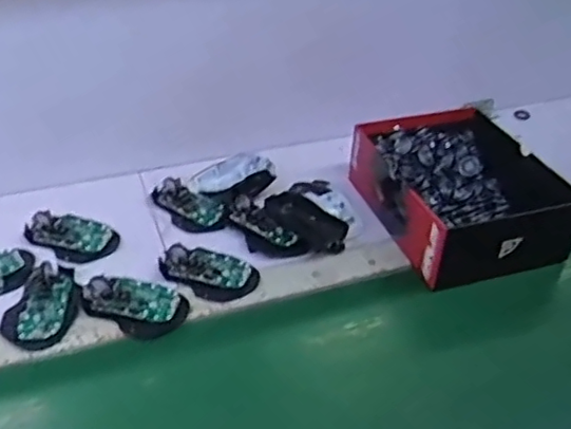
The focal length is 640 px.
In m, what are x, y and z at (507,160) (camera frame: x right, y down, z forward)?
(0.282, -0.069, 0.824)

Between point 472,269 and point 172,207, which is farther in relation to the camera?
point 172,207

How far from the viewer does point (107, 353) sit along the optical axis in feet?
2.100

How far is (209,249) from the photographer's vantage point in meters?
0.765

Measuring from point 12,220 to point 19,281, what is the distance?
4.65 inches

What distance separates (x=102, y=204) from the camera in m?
0.828

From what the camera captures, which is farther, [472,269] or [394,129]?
[394,129]

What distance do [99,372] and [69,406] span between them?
0.139 ft

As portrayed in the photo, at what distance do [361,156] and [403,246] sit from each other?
0.447 ft

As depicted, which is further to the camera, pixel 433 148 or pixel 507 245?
pixel 433 148

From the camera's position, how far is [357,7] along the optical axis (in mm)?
1540

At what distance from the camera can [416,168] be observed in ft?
2.798

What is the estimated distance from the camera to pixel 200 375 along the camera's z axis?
26.21 inches

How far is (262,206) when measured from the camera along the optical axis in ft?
2.668

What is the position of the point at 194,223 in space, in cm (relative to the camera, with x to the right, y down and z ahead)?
(-11.5, 1.1, 80.1)

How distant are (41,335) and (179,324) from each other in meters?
0.141

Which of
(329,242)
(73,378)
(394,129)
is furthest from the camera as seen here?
(394,129)

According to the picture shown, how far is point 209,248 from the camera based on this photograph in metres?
0.769

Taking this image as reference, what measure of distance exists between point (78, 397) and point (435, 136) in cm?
56.0

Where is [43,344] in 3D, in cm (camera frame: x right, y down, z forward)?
(-24.5, 13.2, 64.0)

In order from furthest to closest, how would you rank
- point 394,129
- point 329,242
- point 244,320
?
point 394,129 > point 329,242 > point 244,320

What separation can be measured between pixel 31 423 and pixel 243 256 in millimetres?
289

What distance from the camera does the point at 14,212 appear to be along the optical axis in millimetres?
811
